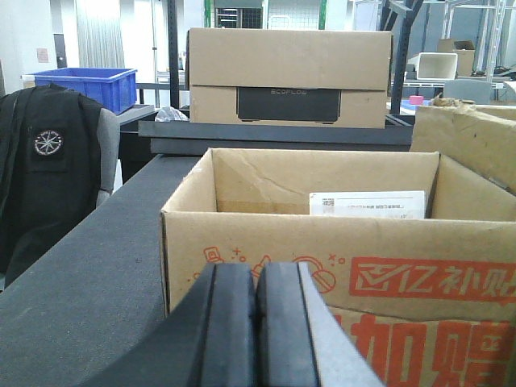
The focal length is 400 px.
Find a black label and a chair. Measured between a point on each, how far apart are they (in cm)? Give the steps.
Black label: at (289, 106), depth ~ 99.5 cm
Chair: at (48, 170), depth ~ 103.1 cm
Gap in the image plane ~ 63.5 cm
Depth gap = 103.1 - 99.5 = 3.6 cm
Total distance = sqrt(gap in the image plane**2 + depth gap**2) = sqrt(63.5**2 + 3.6**2) = 63.6 cm
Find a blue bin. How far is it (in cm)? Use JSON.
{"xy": [85, 85], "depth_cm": 141.1}
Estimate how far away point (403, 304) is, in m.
0.223
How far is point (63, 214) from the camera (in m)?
1.046
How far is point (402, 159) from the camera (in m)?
0.359
